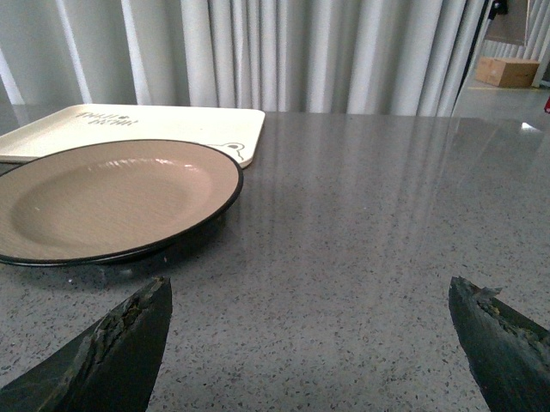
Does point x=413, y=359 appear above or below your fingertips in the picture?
below
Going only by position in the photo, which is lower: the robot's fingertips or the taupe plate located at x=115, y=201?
the robot's fingertips
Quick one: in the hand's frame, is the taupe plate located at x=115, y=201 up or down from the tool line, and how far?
3.6 inches down
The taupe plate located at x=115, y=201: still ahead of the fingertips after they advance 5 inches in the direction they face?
yep
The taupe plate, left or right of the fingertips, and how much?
6.5 inches to the left
